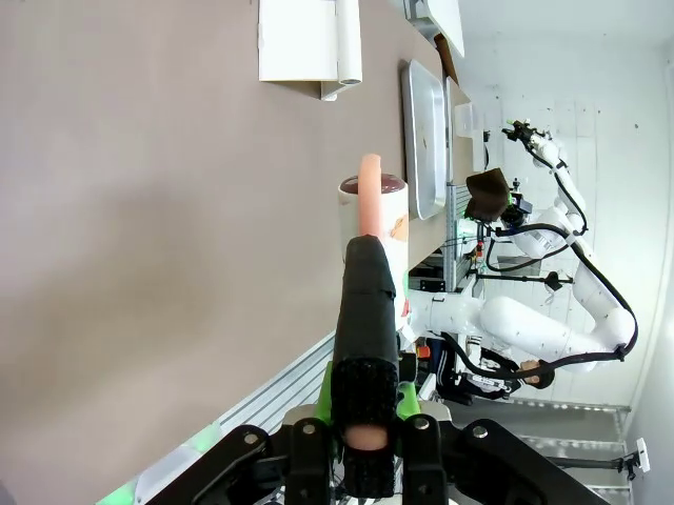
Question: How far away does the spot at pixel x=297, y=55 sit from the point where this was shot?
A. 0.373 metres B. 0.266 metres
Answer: A

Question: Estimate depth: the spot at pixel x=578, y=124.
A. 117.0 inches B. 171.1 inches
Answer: A

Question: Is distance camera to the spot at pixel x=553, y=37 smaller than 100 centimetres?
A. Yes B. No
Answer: B

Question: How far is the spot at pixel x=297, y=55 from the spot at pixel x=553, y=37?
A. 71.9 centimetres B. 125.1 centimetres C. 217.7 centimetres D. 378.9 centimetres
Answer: D

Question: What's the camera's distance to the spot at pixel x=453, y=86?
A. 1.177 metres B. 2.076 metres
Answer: B

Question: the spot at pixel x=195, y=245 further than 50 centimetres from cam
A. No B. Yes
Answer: A

